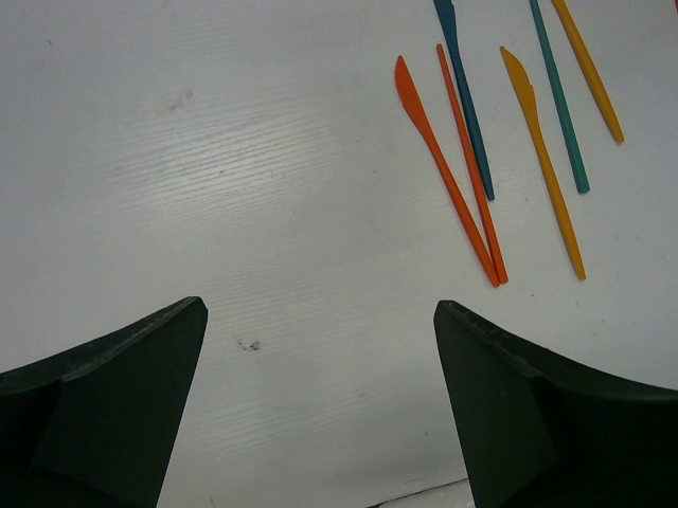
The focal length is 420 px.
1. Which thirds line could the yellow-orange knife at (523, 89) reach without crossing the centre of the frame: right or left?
right
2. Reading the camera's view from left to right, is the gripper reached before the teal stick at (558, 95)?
yes
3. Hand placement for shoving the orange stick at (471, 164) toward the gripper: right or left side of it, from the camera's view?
right
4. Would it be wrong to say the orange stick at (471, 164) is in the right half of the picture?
no
